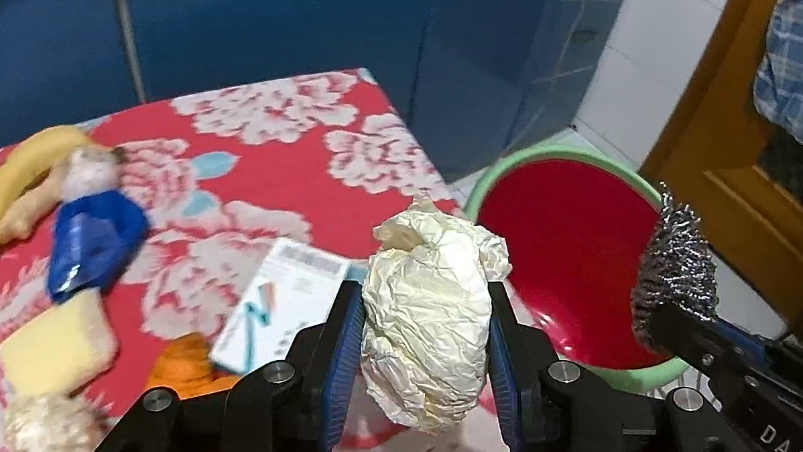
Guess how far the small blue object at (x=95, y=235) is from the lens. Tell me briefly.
Its depth is about 19.9cm.

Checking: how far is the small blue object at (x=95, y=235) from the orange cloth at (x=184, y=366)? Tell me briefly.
approx 11.0cm

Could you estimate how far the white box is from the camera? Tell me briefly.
That's 21.9cm.

